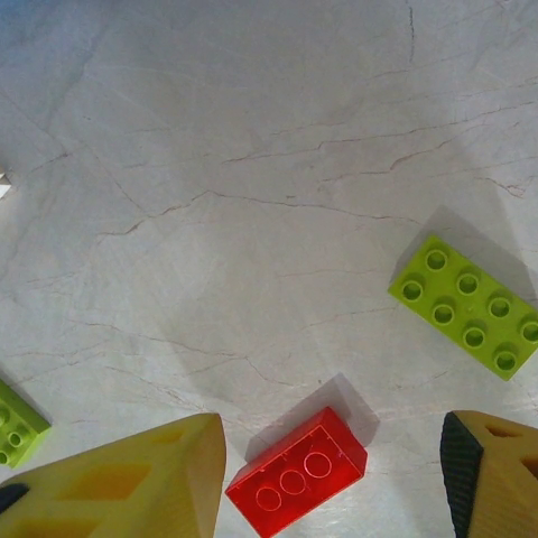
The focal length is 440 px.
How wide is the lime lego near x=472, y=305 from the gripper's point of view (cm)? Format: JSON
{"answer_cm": 3.1}

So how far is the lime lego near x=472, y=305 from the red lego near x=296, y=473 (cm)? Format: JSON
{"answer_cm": 11.4}

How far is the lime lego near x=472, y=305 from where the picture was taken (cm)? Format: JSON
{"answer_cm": 18.4}

